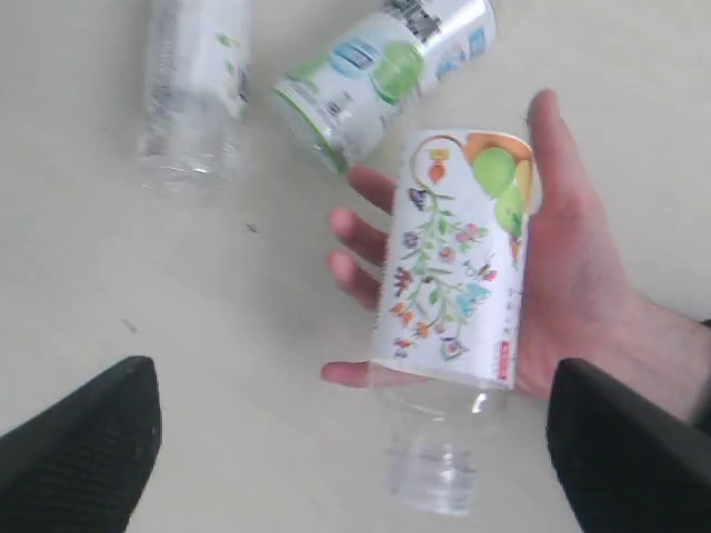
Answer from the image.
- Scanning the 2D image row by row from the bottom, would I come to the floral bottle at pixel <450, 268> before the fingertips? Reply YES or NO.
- NO
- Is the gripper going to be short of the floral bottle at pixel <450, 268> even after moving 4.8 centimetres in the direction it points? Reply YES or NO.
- YES
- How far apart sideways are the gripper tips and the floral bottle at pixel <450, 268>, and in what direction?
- right 3.8 centimetres
